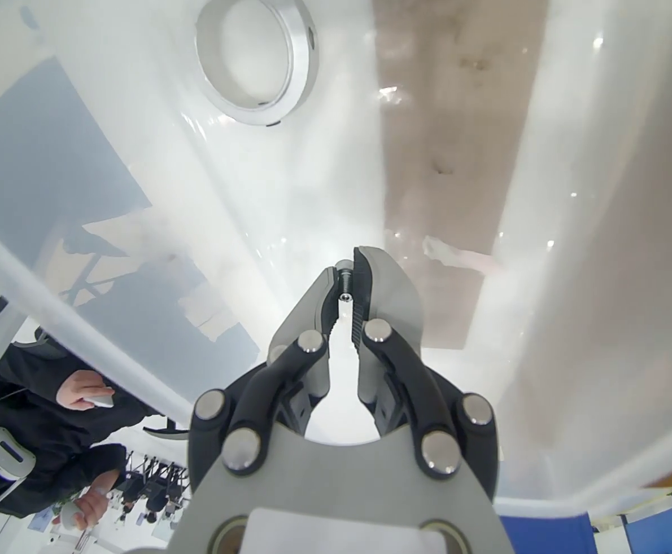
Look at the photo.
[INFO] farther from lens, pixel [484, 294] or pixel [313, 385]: pixel [484, 294]
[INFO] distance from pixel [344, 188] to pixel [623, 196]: 126 millimeters
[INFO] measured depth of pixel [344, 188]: 135 millimeters
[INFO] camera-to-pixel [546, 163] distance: 112 millimeters
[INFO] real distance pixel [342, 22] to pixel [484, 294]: 160 millimeters
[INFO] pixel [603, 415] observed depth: 121 millimeters
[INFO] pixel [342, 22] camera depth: 90 millimeters
